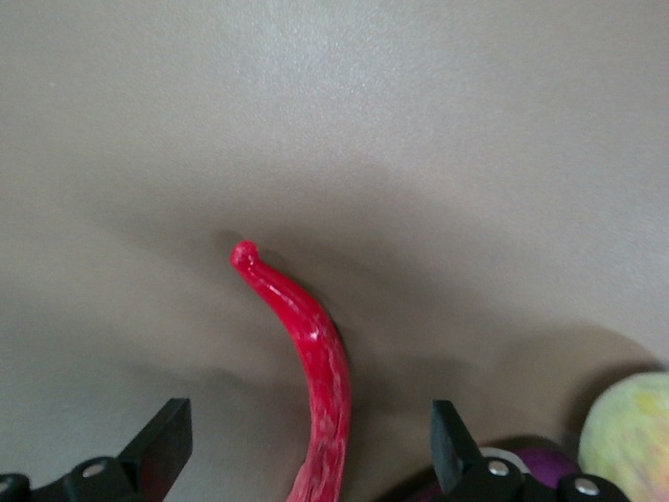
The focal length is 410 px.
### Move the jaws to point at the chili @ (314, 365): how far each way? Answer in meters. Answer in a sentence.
It needs 0.001 m right and 0.017 m up.

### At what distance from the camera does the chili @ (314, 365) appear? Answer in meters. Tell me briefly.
About 0.165 m from the camera.

